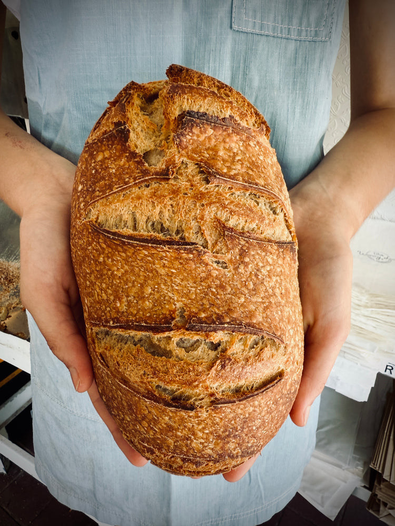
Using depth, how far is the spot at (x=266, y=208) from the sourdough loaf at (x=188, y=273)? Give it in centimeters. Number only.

7.4

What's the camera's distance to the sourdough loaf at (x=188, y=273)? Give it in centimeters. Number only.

26.8

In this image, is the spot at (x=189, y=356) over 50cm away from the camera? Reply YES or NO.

NO.

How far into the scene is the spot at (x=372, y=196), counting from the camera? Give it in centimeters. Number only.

38.6

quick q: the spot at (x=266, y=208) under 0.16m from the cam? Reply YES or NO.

NO.

